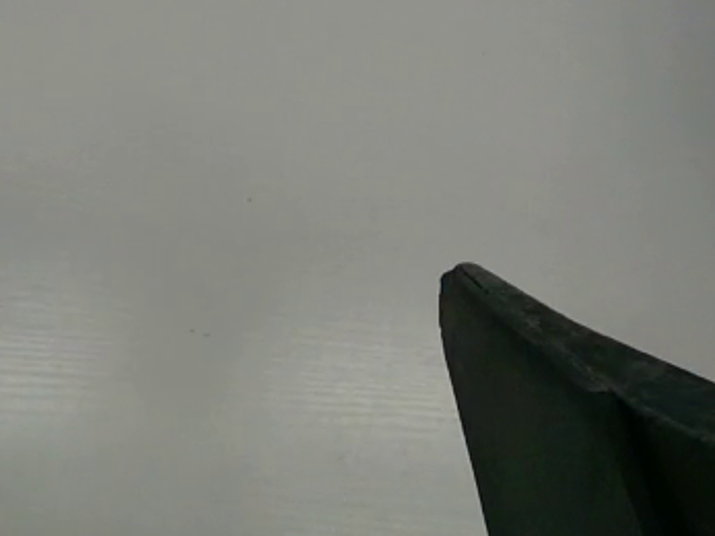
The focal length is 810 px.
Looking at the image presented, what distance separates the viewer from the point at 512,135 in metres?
0.446

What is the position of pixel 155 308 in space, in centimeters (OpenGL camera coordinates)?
(-9.1, -1.8, -35.9)

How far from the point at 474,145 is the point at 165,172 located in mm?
166

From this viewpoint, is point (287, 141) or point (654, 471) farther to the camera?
point (287, 141)

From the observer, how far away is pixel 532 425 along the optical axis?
111mm

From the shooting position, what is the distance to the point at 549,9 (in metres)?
0.476

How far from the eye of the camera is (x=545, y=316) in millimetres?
119

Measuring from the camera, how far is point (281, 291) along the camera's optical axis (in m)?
0.382

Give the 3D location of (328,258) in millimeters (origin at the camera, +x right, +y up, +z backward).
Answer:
(-15, 5, -394)

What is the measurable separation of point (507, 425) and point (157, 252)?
0.270 metres

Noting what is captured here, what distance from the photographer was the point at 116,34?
380 mm

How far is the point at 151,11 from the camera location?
389 millimetres

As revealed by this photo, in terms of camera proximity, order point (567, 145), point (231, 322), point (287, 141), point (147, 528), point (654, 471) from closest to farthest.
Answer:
point (654, 471) → point (147, 528) → point (231, 322) → point (287, 141) → point (567, 145)

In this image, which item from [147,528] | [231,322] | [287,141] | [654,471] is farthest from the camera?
[287,141]

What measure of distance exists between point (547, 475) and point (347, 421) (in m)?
0.278

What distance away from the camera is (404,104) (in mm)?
428

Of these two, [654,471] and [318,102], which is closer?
[654,471]

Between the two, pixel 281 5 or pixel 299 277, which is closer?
pixel 299 277

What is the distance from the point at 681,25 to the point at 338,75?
0.753 ft

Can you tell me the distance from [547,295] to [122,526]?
0.773ft

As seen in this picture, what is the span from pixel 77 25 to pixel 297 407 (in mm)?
212

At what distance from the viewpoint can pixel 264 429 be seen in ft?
1.199

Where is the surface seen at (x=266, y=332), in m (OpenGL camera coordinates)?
(-0.043, -0.030, -0.375)
